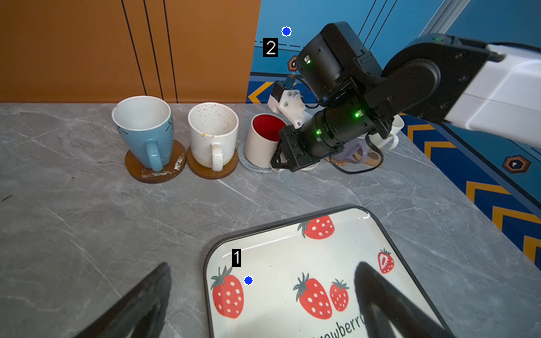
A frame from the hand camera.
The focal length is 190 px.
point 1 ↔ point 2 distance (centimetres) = 54.1
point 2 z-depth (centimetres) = 49.7
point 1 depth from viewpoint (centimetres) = 29.4
